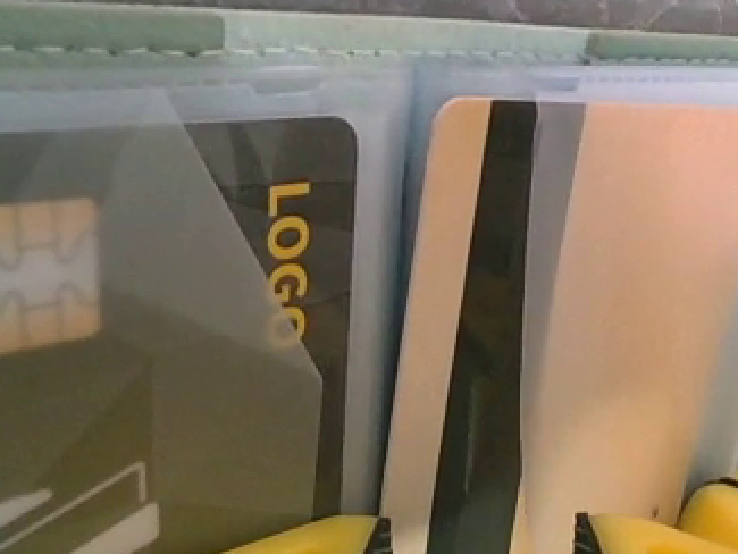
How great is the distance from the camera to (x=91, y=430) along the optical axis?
7.0cm

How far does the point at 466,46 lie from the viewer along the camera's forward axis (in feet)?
0.30

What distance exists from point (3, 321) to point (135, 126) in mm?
16

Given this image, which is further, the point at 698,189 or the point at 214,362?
the point at 698,189

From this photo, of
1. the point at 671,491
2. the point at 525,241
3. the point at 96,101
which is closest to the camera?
the point at 96,101

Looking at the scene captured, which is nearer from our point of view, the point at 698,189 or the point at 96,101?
the point at 96,101

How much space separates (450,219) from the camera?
8.1 cm

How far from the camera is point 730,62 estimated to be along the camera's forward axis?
11.3 cm

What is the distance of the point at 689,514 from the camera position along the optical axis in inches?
4.90

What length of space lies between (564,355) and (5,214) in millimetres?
58

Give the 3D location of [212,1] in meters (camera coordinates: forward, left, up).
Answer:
(0.076, 0.013, 0.023)

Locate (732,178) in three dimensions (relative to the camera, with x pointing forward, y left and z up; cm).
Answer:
(10.5, -4.5, 1.2)

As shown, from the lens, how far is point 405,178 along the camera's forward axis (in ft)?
0.27

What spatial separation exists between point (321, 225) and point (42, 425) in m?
0.03

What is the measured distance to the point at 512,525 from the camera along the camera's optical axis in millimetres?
100

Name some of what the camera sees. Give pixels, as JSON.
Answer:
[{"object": "clear sleeves", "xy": [187, 166]}]

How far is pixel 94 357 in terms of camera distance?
0.226 feet

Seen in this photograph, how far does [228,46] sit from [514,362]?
0.04 meters
